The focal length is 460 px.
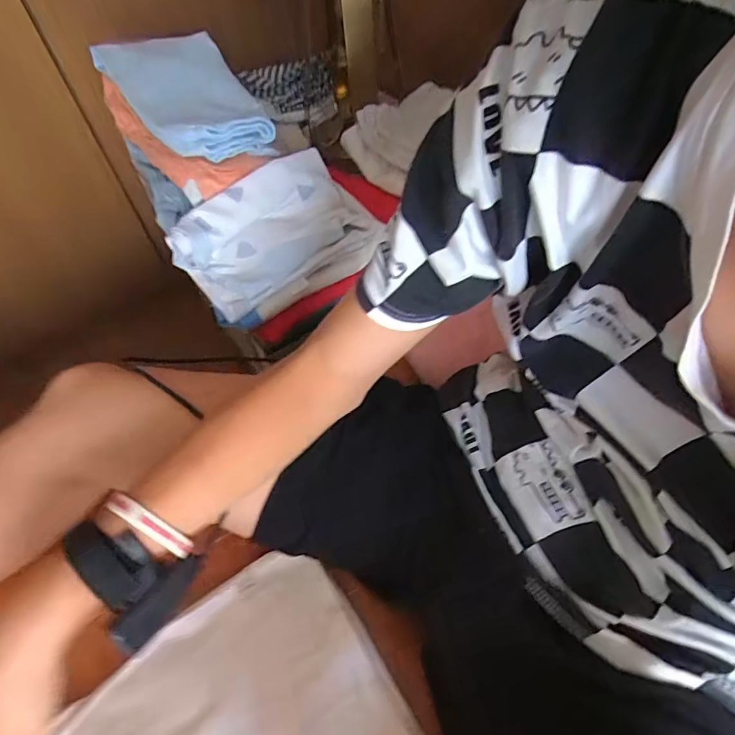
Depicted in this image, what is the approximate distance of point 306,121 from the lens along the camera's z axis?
855 mm

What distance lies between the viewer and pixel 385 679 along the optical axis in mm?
412

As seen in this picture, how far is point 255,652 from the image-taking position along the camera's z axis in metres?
0.43

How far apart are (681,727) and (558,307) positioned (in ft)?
0.91

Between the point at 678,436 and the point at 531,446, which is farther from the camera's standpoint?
the point at 531,446

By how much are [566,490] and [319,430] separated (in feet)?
0.65

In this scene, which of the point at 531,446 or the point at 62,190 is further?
the point at 62,190

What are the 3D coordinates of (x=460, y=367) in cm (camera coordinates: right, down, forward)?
(9.9, 0.0, 48.7)

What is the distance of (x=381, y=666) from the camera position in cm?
41.8

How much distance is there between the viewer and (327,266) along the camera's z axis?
580 mm

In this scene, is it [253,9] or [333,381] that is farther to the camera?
[253,9]

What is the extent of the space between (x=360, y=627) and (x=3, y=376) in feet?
5.24

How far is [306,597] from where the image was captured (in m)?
0.45

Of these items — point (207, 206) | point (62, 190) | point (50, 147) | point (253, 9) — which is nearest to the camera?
point (207, 206)

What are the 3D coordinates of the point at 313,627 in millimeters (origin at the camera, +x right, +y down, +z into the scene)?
(-51, 246, 434)

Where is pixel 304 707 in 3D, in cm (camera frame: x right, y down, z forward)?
(-5.5, 29.7, 40.1)

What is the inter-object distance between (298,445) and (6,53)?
1133 mm

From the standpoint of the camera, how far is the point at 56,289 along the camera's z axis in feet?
5.53

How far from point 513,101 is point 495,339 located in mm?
281

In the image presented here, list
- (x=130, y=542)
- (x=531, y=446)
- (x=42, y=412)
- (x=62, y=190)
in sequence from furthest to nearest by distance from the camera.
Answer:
(x=62, y=190), (x=42, y=412), (x=531, y=446), (x=130, y=542)

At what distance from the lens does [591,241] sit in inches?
9.96

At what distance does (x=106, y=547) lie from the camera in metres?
0.29

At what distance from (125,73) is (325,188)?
33.5cm
